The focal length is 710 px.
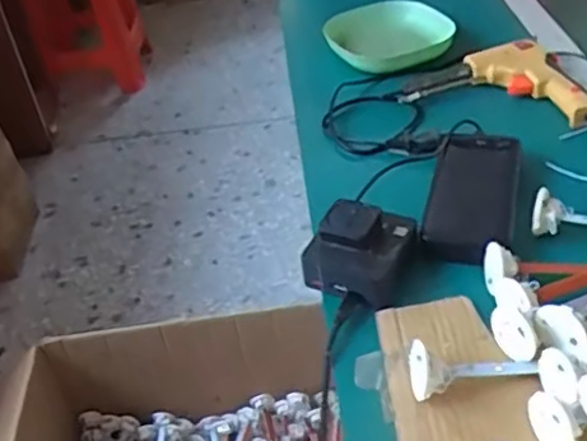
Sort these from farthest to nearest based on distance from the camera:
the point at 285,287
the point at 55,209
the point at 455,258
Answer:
the point at 55,209, the point at 285,287, the point at 455,258

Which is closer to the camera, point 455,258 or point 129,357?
point 455,258

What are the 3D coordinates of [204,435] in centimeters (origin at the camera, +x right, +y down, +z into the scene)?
(-16.8, 40.3, 133.3)

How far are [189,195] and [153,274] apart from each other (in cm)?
39.0

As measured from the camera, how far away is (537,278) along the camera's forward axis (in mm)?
526

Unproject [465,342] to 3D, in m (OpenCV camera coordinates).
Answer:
(0.125, 0.088, 0.513)

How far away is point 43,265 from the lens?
2.001m

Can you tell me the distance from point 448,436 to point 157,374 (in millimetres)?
907

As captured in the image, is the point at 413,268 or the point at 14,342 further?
the point at 14,342

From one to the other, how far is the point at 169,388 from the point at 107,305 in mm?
592

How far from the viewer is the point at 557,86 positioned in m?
0.746

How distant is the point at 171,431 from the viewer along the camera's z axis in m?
1.321

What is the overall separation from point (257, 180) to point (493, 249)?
5.369 ft

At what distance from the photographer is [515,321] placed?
1.561ft

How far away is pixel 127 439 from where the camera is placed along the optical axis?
1.321 meters

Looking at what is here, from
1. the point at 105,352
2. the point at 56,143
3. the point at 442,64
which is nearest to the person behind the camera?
the point at 442,64

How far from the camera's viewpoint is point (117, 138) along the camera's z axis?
252.9cm

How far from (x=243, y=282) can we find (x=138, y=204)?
0.539 metres

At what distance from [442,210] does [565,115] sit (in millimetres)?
224

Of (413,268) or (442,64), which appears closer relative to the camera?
(413,268)

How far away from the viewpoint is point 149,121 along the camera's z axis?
285.5 centimetres

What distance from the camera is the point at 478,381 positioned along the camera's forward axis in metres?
0.476

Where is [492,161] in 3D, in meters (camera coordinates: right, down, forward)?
(0.179, -0.053, 0.635)
